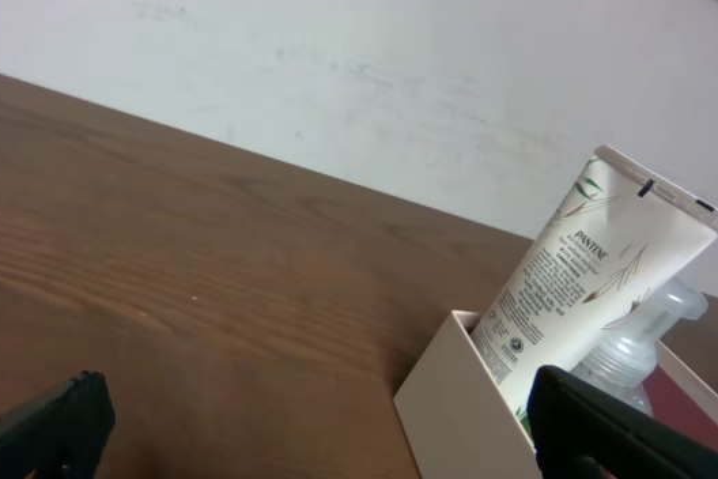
Q: Does the end effector need a leftward or rightward shift to align with the tube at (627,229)? Reply in plain English.
A: Hmm, right.
Q: Project the fingertip-to-tube vector onto the approach axis: how long is it? Reply in plain English.
A: Roughly 4.5 inches.
